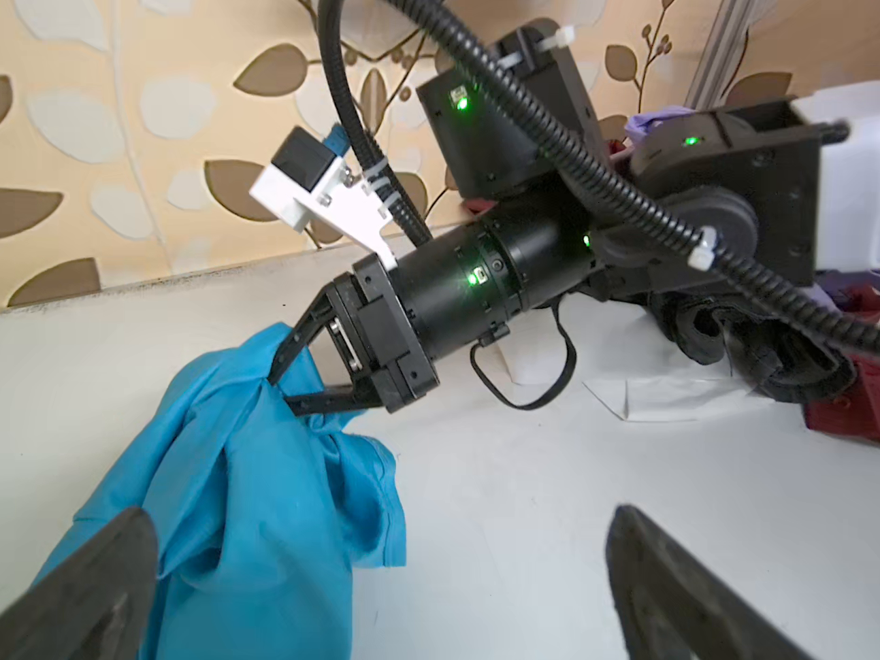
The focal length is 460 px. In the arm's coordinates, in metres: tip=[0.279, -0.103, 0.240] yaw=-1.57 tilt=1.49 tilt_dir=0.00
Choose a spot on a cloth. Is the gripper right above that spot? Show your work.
Cloth: pixel (241, 502)
Spot straight below the gripper: below the image
Offset right in the image ≈ -0.058 m
Offset up in the image ≈ 0.070 m
Image right, in the arm's axes = (cos(yaw), sin(yaw)) = (cos(-1.57), sin(-1.57)) = (0.001, -1.000)
Image up, in the arm's axes = (-sin(yaw), cos(yaw)) = (1.000, 0.001)
Move = offset right × image right + offset up × image up = -0.058 × (0.001, -1.000) + 0.070 × (1.000, 0.001) = (0.070, 0.058) m
Target = tip + move = (0.279, -0.103) + (0.070, 0.058) = (0.349, -0.045) m
Length of the move = √(0.070² + 0.058²) = 0.091 m
Lined up (within 0.02 m)? 0.091 ≥ 0.02, so no
